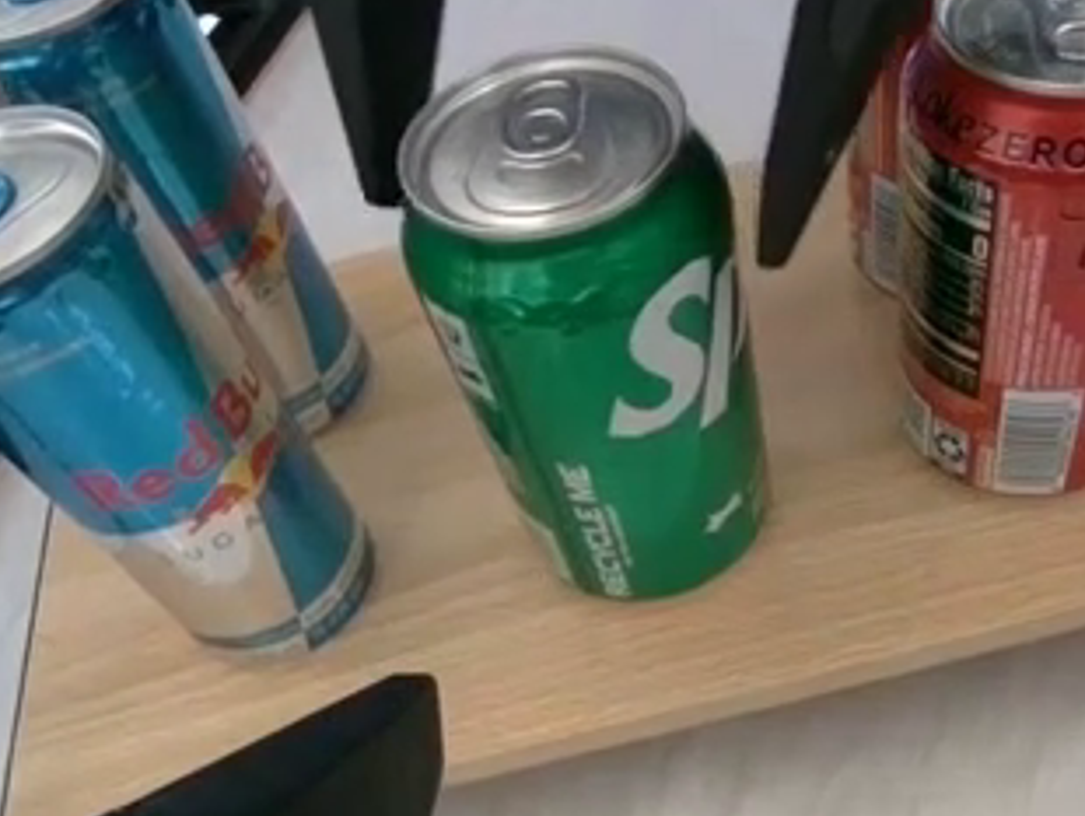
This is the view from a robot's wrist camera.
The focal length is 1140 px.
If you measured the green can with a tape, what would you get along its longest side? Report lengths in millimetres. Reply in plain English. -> About 126mm.
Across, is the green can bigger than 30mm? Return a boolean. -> True
